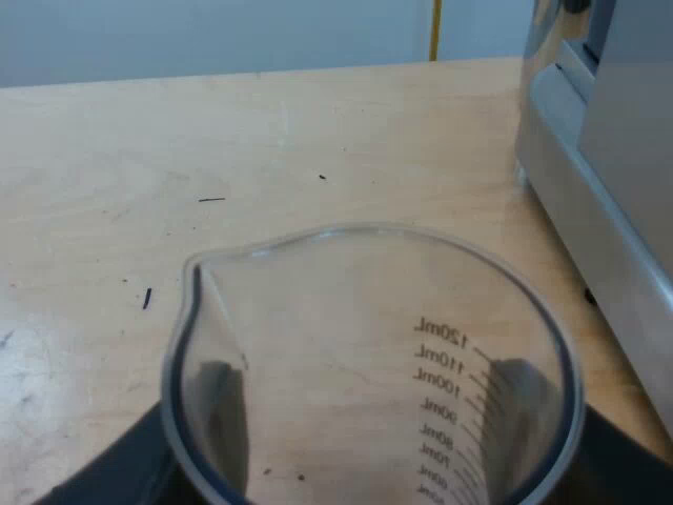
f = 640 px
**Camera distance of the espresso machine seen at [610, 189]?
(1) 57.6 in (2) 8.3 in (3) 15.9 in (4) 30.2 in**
2

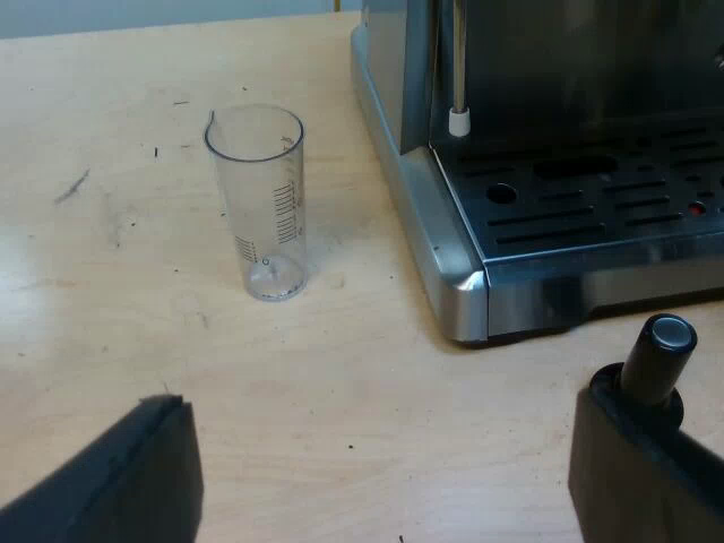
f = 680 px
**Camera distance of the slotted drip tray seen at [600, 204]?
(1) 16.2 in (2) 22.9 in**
1

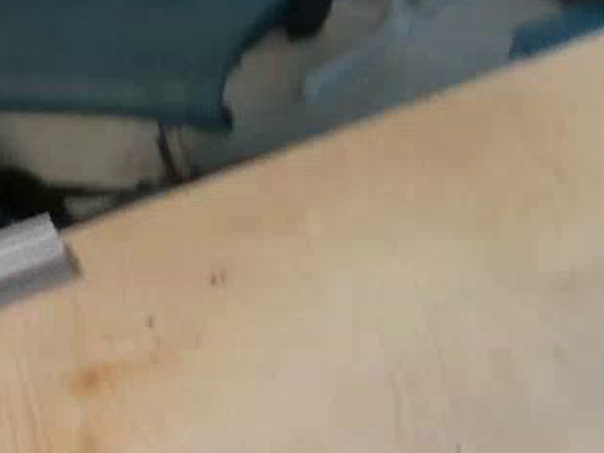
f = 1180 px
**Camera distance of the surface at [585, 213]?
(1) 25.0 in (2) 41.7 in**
1

